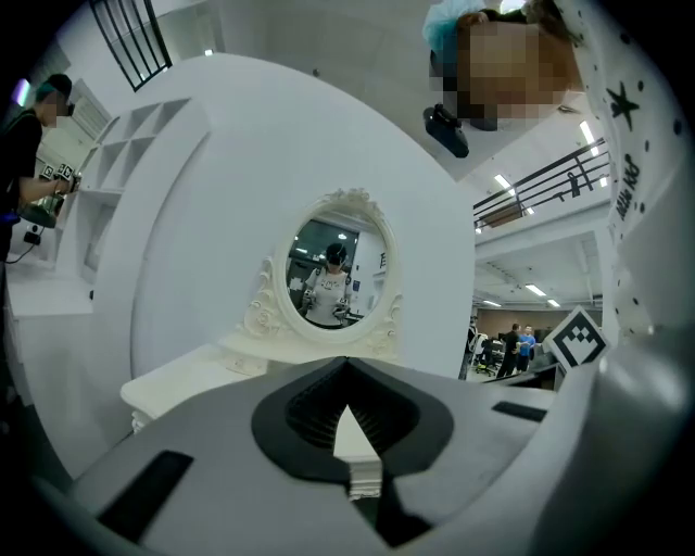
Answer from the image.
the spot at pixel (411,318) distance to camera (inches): 30.5
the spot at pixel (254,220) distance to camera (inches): 25.7
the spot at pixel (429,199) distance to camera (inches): 35.8
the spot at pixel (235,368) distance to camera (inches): 17.4
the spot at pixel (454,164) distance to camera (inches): 140.0
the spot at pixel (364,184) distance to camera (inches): 31.3
